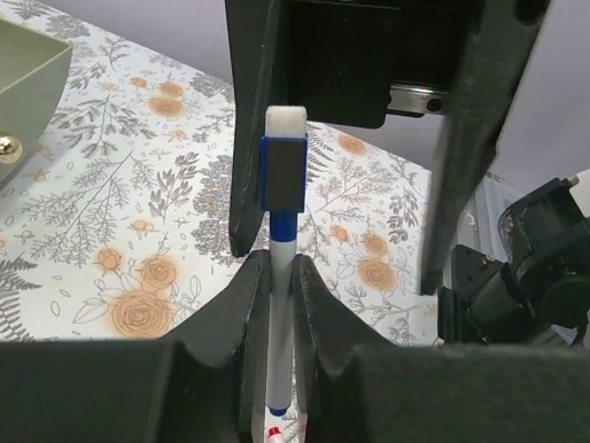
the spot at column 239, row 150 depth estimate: 5in.
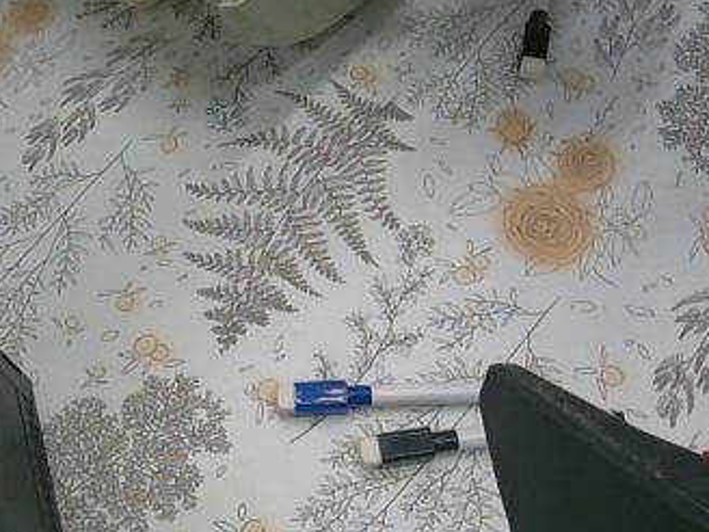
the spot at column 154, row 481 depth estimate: 14in.
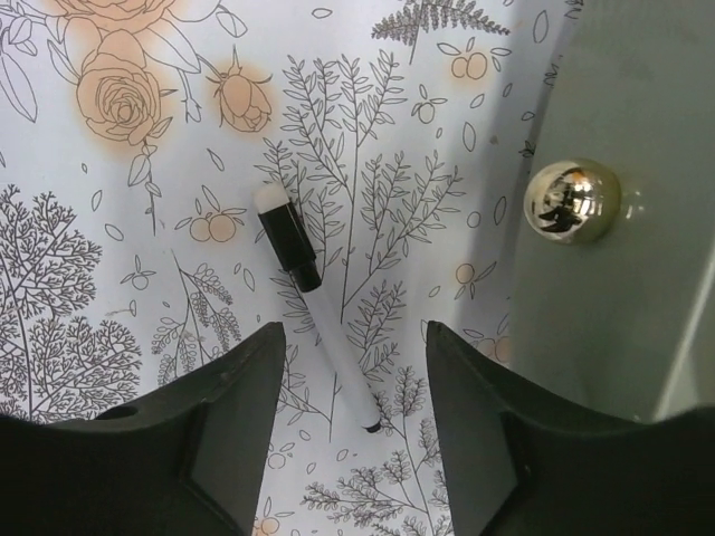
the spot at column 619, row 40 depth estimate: 4in.
